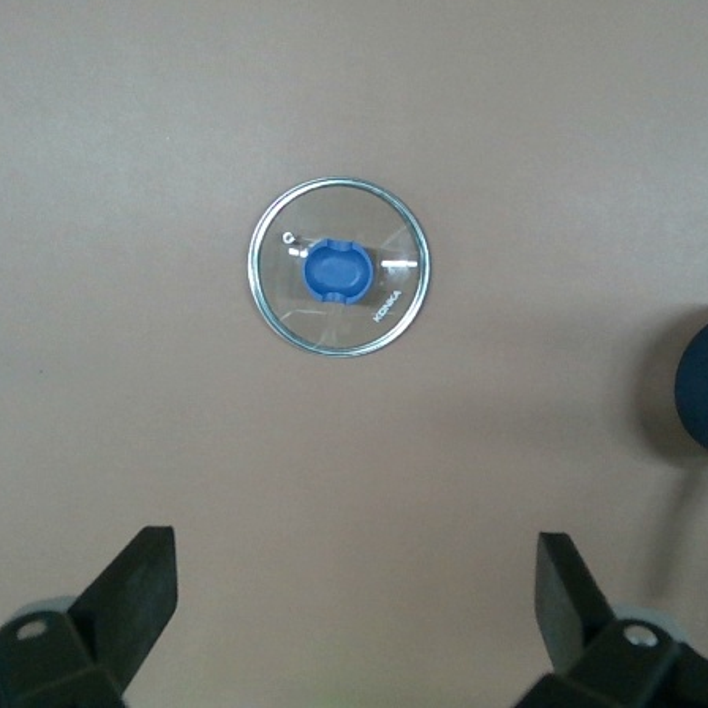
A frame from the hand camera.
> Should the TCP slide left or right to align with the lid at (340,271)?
left
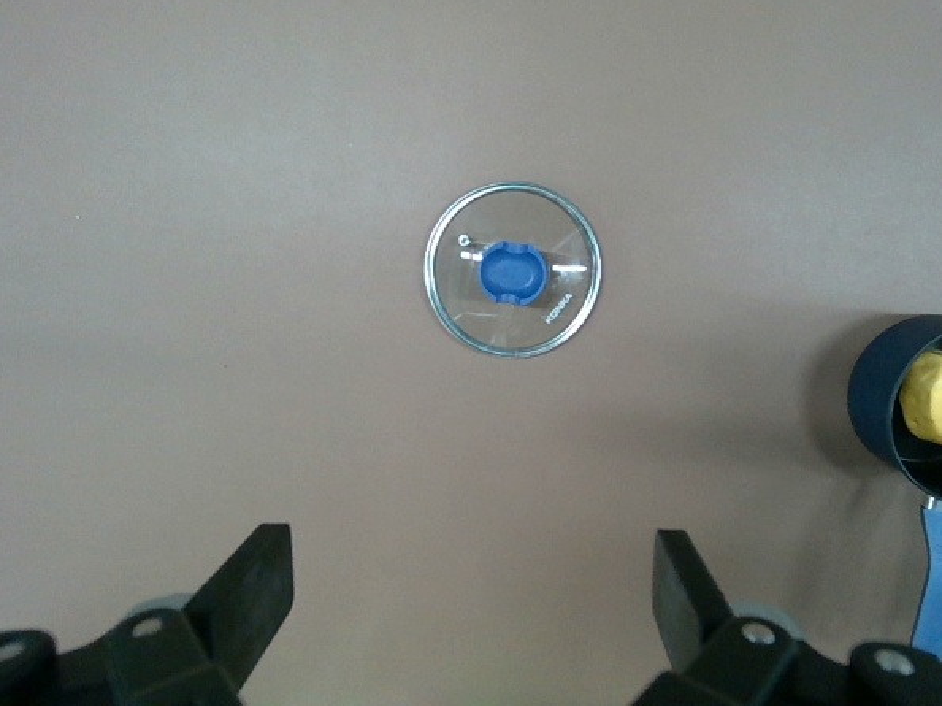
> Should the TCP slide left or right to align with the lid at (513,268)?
right
